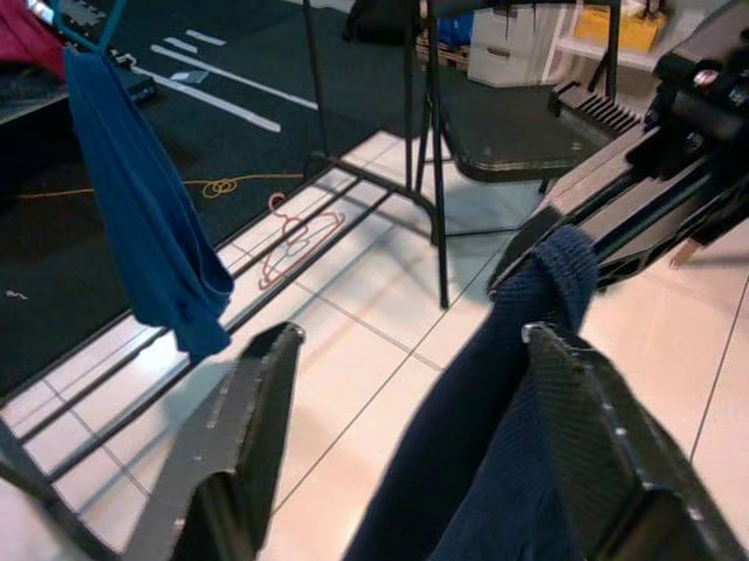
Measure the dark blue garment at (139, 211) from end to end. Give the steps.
True size ≈ 50.6 cm
Endpoints: (66, 67), (211, 353)
Apparent size = √((211 − 66)² + (353 − 67)²) = 321 px
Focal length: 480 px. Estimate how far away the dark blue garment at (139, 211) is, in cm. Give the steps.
Distance from the camera = focal length × true size ÷ apparent size = 480 × 50.6 ÷ 321 = 75.7 cm
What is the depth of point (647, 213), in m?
0.137
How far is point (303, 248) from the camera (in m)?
1.306
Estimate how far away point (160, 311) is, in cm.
77.8
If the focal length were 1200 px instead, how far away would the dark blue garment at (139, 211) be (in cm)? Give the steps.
Distance from the camera = focal length × true size ÷ apparent size = 1200 × 50.6 ÷ 321 = 189.2 cm
